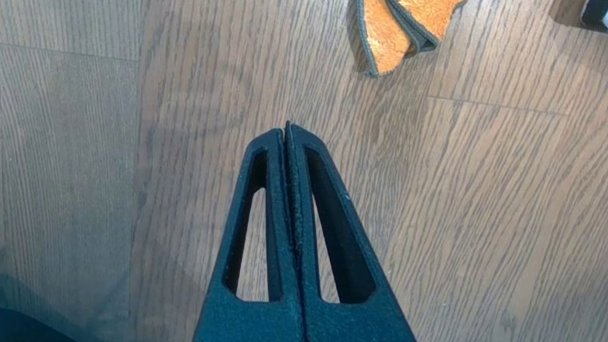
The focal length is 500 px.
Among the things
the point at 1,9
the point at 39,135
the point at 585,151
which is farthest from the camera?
the point at 585,151

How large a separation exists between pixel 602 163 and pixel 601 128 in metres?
0.04

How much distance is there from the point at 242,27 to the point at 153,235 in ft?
0.71

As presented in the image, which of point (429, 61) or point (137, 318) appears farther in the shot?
point (137, 318)

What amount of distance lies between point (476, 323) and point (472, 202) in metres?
0.14

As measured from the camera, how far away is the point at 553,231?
1.660ft

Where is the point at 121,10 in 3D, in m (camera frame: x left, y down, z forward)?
(0.153, -0.134, 0.396)

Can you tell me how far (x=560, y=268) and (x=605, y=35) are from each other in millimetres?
223

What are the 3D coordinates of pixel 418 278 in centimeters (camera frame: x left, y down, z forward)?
(-11.1, 10.6, 51.6)

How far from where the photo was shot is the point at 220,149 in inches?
17.60

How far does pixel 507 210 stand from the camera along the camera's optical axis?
1.620 feet

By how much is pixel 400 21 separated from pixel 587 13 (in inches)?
5.54

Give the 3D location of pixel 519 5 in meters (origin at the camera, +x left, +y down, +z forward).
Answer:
(-0.172, -0.134, 0.423)

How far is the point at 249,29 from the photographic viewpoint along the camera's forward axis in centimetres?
41.0

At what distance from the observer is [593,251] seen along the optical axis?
1.694 feet

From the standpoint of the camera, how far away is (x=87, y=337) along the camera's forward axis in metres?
0.52

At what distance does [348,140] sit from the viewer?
17.84 inches

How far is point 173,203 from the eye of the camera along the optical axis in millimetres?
464

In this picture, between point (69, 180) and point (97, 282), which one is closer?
point (69, 180)

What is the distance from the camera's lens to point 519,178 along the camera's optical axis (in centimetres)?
48.2

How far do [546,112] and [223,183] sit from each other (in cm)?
29.1

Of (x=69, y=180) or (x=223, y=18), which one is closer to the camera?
(x=223, y=18)

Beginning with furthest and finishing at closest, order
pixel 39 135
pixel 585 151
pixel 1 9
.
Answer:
pixel 585 151 → pixel 39 135 → pixel 1 9
